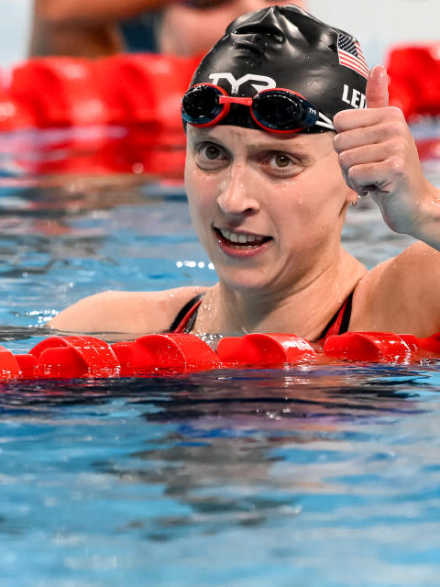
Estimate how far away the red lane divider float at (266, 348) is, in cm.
619.9
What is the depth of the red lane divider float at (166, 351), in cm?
624.6
